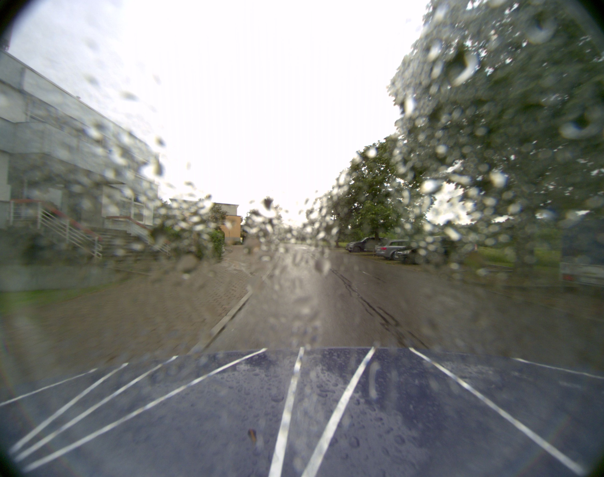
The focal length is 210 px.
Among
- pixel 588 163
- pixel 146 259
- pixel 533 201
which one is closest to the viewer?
pixel 588 163

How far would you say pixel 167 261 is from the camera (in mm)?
12146

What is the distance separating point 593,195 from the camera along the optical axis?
4416 millimetres

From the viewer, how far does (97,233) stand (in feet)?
34.7

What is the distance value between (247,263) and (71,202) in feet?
35.7

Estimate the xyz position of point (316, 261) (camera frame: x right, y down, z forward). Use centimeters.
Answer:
(101, 150, 1572)

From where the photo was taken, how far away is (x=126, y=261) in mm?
9831

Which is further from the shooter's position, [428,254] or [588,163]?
[428,254]

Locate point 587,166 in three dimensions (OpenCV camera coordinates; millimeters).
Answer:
(5141, -1351, 3839)

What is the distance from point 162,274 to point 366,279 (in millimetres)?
8511

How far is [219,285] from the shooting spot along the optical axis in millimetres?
7438

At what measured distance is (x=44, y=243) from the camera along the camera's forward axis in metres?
9.95

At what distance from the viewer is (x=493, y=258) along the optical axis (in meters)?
13.5

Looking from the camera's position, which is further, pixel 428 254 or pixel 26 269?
pixel 428 254

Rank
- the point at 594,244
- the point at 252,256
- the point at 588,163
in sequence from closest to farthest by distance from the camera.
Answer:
the point at 588,163, the point at 594,244, the point at 252,256

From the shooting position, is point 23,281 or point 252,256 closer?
point 23,281

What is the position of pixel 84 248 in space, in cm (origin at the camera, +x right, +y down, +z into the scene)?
(-891, 32, 866)

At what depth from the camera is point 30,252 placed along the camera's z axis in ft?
31.1

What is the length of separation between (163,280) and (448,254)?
13.9 m

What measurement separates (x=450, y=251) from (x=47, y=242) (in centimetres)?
1857

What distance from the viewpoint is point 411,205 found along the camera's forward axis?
63.6 feet

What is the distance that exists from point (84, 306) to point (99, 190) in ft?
37.2

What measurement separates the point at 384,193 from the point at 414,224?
178 inches
